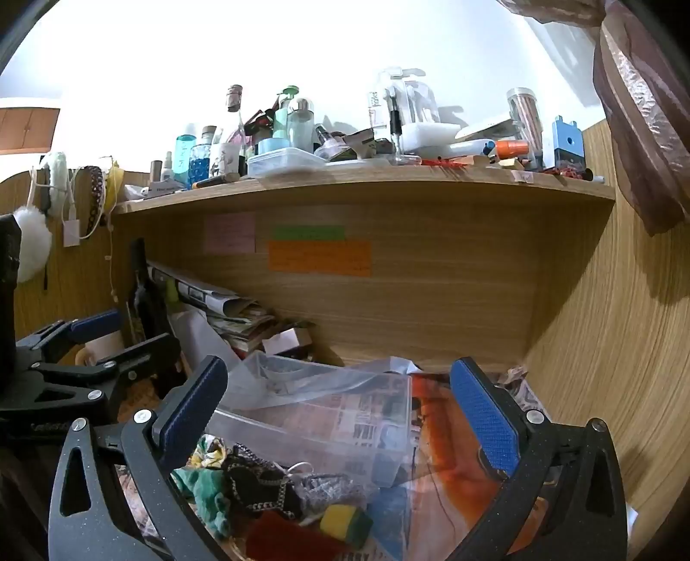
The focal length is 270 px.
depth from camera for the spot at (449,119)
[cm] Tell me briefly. The range from the camera to the spot at (449,119) is 38.6 cm.
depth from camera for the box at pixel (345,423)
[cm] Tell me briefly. The range from the camera to the box at pixel (345,423) is 36.2 cm.
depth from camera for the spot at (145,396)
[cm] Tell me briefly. The range from the camera to the spot at (145,396) is 37.3 cm.
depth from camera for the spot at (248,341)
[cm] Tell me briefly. The range from the camera to the spot at (248,341) is 45.2 cm.
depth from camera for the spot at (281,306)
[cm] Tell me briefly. The range from the camera to the spot at (281,306) is 53.7 cm.
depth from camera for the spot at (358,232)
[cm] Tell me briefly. The range from the camera to the spot at (358,232) is 46.2 cm.
